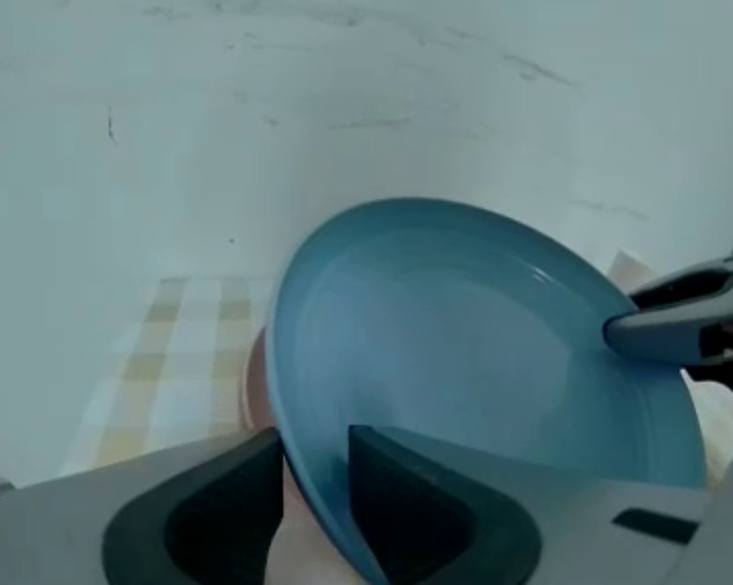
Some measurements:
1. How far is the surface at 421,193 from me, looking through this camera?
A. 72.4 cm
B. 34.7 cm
B
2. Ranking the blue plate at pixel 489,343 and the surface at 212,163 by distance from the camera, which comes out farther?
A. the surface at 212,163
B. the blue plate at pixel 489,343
A
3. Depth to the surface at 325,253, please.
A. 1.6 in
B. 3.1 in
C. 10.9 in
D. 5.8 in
D
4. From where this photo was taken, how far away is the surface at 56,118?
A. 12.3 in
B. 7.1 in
B
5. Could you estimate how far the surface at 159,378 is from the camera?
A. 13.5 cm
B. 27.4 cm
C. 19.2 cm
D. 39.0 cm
C
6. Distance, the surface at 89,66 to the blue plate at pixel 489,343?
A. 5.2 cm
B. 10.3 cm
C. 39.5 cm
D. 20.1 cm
C
